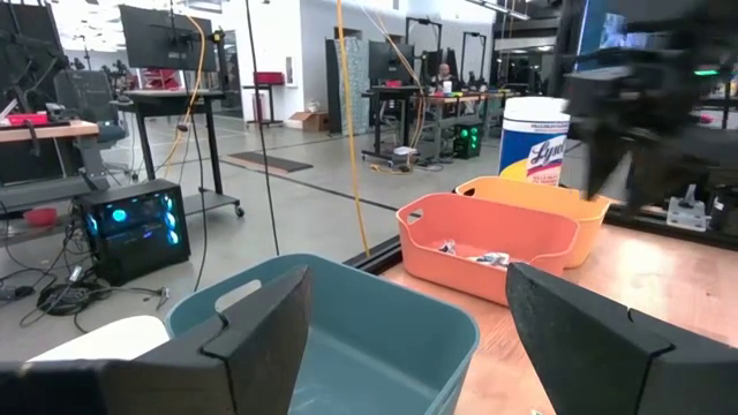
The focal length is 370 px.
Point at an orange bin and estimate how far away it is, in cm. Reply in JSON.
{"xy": [488, 226], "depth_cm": 53.4}
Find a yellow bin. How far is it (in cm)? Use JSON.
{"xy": [544, 197], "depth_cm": 58.8}
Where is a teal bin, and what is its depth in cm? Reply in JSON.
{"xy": [393, 340], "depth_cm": 31.3}
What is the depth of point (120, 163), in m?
3.038
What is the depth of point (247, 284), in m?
0.323
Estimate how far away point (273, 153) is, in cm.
419.1
